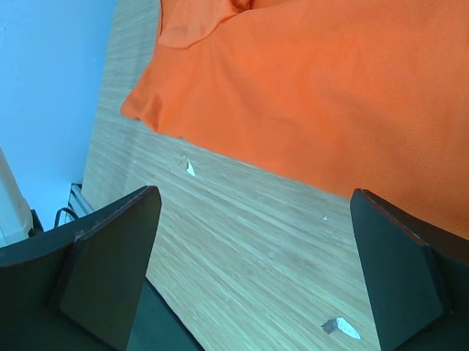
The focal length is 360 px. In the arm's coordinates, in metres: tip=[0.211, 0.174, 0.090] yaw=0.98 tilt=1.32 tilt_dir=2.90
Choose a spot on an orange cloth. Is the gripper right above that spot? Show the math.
Orange cloth: pixel (383, 67)
Going straight down, the gripper lands at: (365, 211)
Gap right in the image ≈ 0.021 m
Gap up in the image ≈ 0.077 m
Image right, in the arm's axes = (cos(yaw), sin(yaw)) = (cos(0.98), sin(0.98)) = (0.557, 0.830)
Image up, in the arm's axes = (-sin(yaw), cos(yaw)) = (-0.830, 0.557)
Move = gap right · image right + gap up · image up = 0.021 · (0.557, 0.830) + 0.077 · (-0.830, 0.557) = (-0.052, 0.060) m
New position = tip + move = (0.211, 0.174) + (-0.052, 0.060) = (0.159, 0.234) m
Distance to move = √((-0.052)² + 0.060²) = 0.079 m
Lined up (within 0.02 m)? 0.079 ≥ 0.02, so no
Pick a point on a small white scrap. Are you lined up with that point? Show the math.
Small white scrap: pixel (344, 327)
Going straight down, the gripper lands at: (365, 211)
Gap right in the image ≈ -0.021 m
Gap up in the image ≈ -0.061 m
Image right, in the arm's axes = (cos(yaw), sin(yaw)) = (cos(0.98), sin(0.98)) = (0.557, 0.830)
Image up, in the arm's axes = (-sin(yaw), cos(yaw)) = (-0.830, 0.557)
Move = gap right · image right + gap up · image up = -0.021 · (0.557, 0.830) + (-0.061) · (-0.830, 0.557) = (0.039, -0.051) m
New position = tip + move = (0.211, 0.174) + (0.039, -0.051) = (0.250, 0.123) m
Distance to move = √(0.039² + (-0.051)²) = 0.064 m
Lined up (within 0.02 m)? 0.064 ≥ 0.02, so no
